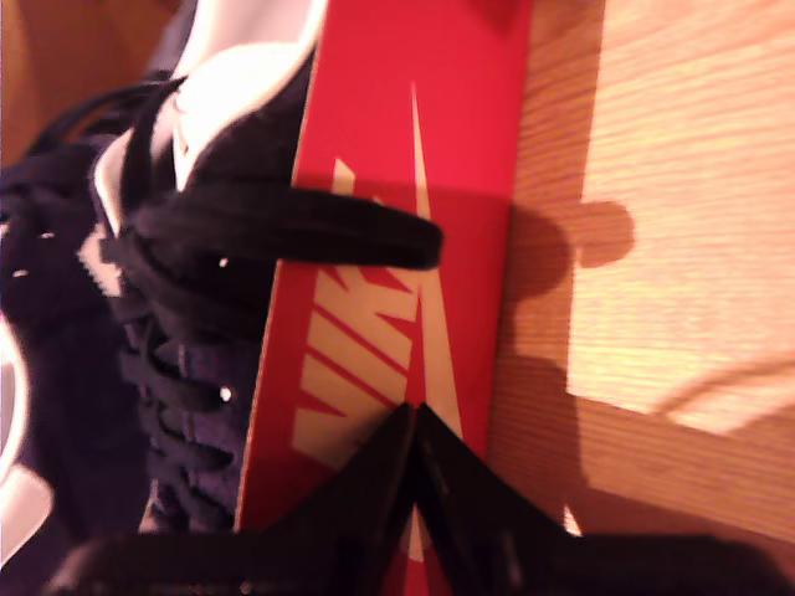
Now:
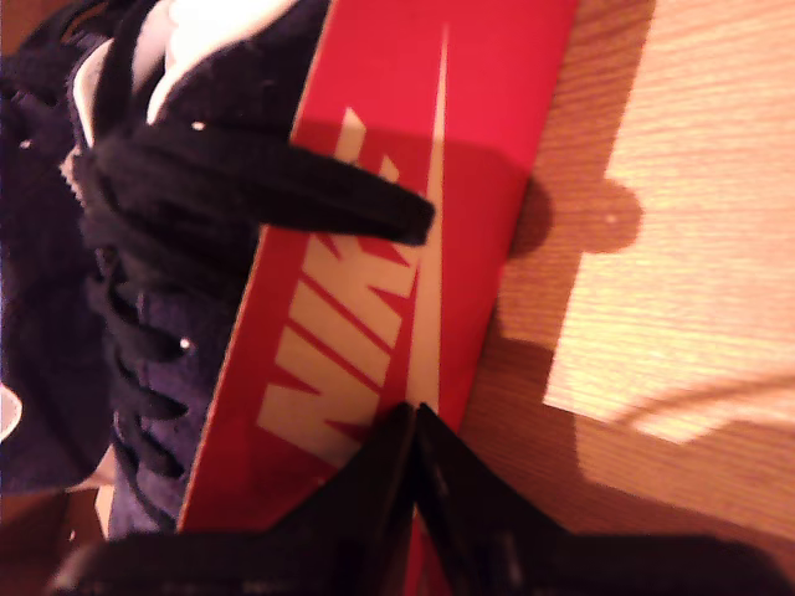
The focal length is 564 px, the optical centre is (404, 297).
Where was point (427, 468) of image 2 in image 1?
on the gripper
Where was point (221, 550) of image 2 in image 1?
on the gripper
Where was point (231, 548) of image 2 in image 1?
on the gripper
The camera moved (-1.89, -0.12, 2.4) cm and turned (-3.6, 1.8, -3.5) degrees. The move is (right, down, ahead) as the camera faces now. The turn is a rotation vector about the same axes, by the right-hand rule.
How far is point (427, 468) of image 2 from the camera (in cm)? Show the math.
Match in image 1: it moves with the camera, so can't triangulate
Estimated depth ~ 10.1 cm
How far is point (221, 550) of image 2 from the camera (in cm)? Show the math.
Match in image 1: it moves with the camera, so can't triangulate
Estimated depth ~ 5.5 cm
